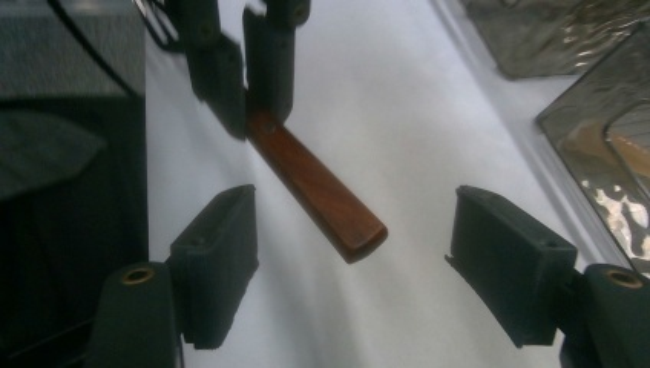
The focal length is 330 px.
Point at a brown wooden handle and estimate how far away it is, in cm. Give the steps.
Location: (350, 226)
Edge pixels: (294, 196), (326, 170)
Span in pixels = √((326 − 294)² + (196 − 170)²) = 41 px
Real span ≈ 1.4 cm
Distance from the camera = focal length × real span / span in pixels = 330 × 1.4 / 41 = 11.3 cm
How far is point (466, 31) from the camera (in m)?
0.262
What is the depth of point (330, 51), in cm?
22.5
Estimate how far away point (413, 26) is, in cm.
25.3
